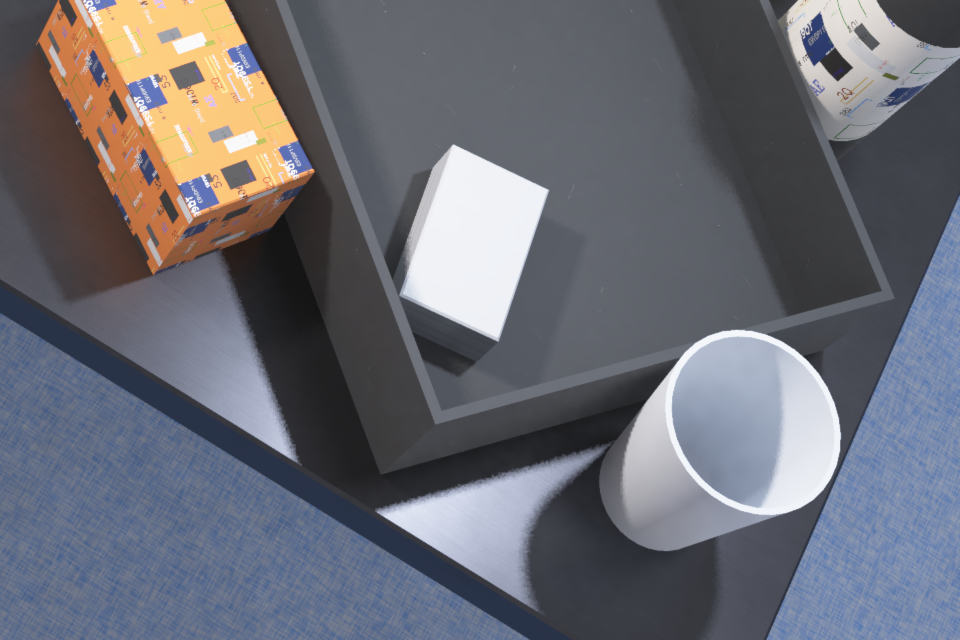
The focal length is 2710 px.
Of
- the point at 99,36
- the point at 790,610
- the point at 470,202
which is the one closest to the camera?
the point at 99,36

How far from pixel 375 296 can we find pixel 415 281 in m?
0.049

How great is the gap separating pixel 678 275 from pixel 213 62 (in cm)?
27.9

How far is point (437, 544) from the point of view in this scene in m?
1.283

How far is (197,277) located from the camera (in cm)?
128.7

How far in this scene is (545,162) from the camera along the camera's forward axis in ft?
4.519

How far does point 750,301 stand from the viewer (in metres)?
1.393

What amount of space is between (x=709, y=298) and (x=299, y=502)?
0.763 metres

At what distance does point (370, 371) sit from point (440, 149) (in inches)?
5.68

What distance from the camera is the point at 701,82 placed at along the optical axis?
143.1 centimetres

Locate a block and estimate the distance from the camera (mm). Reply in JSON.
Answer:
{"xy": [467, 252], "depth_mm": 1306}

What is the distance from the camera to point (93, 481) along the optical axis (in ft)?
6.665

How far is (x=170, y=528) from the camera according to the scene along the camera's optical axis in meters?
2.041

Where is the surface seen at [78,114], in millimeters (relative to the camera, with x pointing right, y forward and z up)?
(-190, 1285, 97)

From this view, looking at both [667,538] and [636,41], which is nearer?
[667,538]

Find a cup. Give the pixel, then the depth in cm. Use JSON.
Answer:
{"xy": [729, 437], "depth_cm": 132.6}

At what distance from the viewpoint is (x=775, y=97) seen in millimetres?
1379

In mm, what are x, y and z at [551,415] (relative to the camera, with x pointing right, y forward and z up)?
(34, 1301, -46)

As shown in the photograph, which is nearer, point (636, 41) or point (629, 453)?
point (629, 453)
